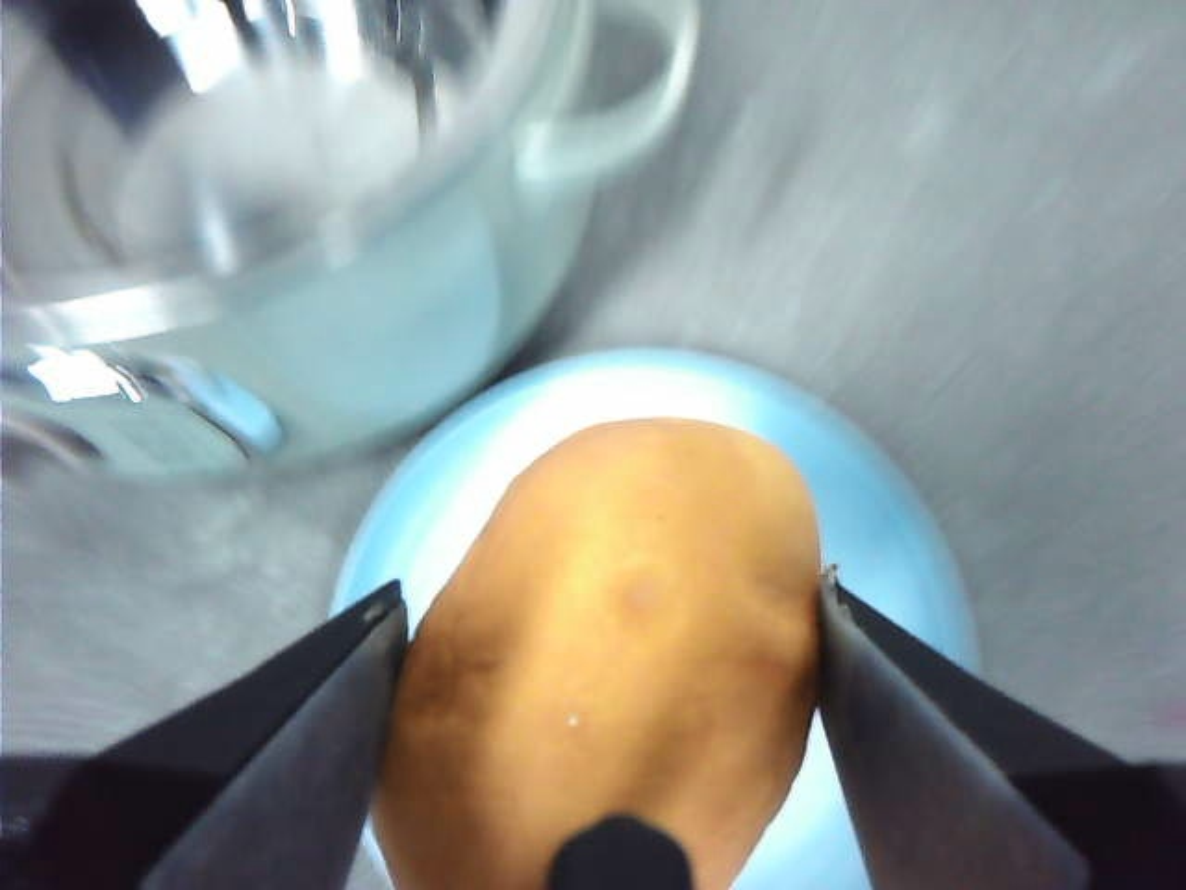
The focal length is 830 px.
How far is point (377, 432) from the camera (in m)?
0.273
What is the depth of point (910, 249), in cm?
33.1
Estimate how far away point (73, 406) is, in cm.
20.3
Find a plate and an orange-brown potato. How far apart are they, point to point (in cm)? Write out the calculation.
Plate: pixel (427, 518), depth ≈ 28.4 cm
Orange-brown potato: pixel (612, 659), depth ≈ 9.8 cm
Offset across the image ≈ 6.2 cm
Depth offset = 28.4 − 9.8 = 18.6 cm
Total distance = √(offset across the image² + depth offset²) = √(6.2² + 18.6²) = 19.6 cm
